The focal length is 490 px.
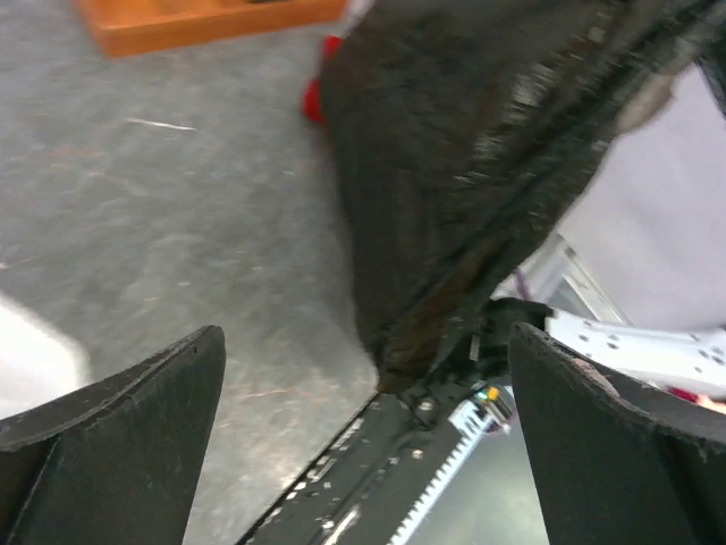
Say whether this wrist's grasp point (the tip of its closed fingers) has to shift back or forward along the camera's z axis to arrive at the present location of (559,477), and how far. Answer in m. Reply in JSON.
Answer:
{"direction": "back", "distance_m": 0.041}

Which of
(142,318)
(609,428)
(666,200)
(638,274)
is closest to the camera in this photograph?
(609,428)

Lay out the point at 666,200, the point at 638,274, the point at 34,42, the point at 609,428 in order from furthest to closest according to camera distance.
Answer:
the point at 638,274, the point at 666,200, the point at 34,42, the point at 609,428

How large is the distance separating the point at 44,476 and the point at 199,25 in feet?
2.018

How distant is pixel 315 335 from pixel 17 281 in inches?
11.14

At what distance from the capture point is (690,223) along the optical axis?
0.630 m

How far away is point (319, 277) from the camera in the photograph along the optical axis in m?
0.566

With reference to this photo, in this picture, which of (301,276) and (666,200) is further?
(666,200)

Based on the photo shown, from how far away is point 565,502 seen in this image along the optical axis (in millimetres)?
105

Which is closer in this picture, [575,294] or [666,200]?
[666,200]

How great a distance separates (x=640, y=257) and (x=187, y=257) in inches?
24.31

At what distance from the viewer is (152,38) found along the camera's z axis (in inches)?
21.65

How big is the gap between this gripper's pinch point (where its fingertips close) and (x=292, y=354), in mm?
389

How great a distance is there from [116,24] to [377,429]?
511 millimetres

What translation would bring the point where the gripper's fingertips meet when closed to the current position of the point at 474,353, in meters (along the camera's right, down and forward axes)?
(0.117, 0.066, 0.365)

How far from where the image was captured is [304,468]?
0.494m

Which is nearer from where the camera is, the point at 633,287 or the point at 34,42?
the point at 34,42

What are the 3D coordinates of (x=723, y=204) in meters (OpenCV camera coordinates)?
(0.444, -0.083, 0.592)

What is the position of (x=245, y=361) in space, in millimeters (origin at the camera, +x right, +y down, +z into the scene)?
(-119, 91, 501)

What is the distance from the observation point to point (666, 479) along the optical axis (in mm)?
69

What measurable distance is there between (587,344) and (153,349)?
42.3 cm

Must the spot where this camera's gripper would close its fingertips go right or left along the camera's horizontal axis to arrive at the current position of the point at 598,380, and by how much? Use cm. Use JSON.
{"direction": "right", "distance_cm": 4.6}

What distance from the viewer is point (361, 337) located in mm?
552

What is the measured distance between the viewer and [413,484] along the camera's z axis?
536 millimetres

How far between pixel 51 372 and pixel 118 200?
0.176 m

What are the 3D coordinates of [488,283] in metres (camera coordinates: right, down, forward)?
(0.099, 0.008, 0.384)

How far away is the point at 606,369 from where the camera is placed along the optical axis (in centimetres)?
10.4
